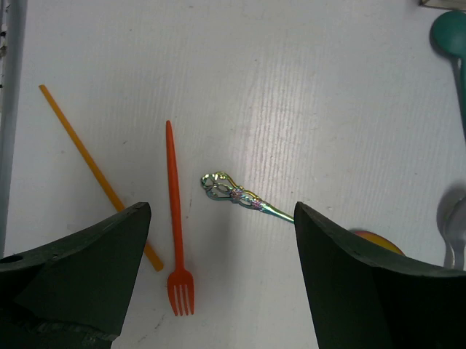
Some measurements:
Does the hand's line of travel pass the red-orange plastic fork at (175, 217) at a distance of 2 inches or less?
no
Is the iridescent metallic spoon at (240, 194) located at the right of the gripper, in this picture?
yes
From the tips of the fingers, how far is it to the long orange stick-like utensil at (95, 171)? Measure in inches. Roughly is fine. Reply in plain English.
Around 6 inches to the long orange stick-like utensil at (95, 171).
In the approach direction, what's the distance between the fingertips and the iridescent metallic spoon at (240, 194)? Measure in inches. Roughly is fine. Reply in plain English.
Still 3 inches.
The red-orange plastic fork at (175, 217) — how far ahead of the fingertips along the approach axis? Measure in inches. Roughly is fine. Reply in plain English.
Approx. 2 inches.
